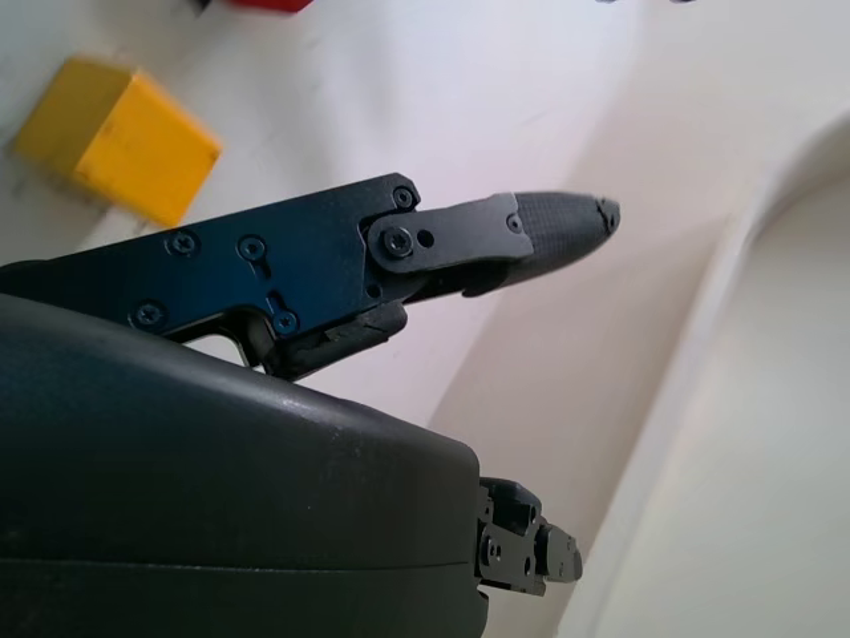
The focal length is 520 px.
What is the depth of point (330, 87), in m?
0.34
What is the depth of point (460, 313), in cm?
67.3
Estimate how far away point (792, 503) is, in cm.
66.9
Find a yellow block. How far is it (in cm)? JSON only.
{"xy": [117, 140], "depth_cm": 19.8}
